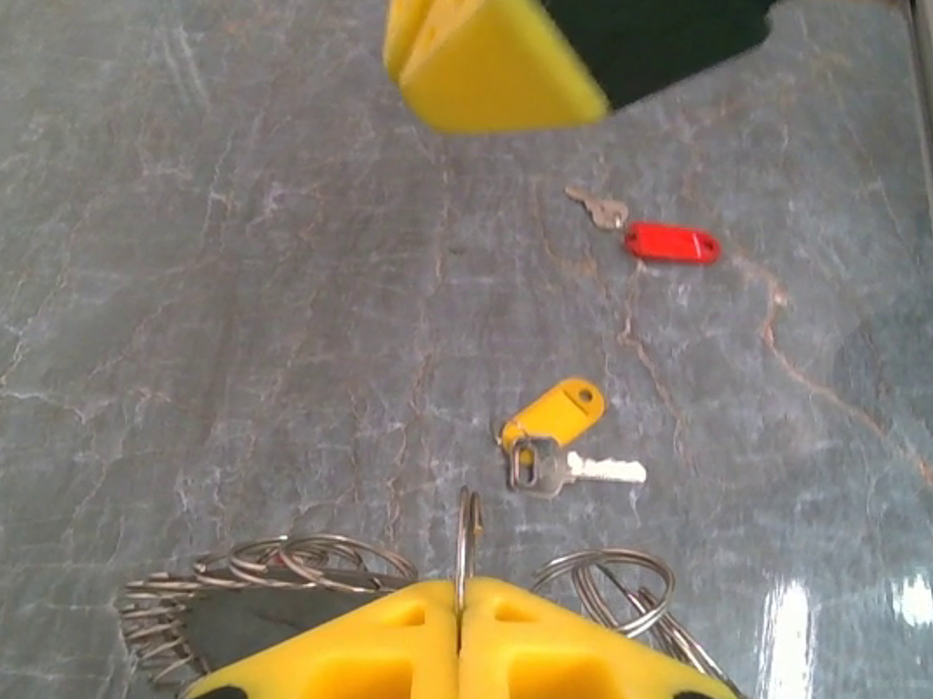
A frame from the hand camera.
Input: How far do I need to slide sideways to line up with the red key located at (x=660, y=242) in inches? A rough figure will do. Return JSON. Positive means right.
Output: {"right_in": 4}
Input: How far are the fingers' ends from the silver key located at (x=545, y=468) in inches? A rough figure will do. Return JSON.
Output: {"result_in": 7}
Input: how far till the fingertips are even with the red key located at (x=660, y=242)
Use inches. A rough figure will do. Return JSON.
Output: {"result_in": 10}
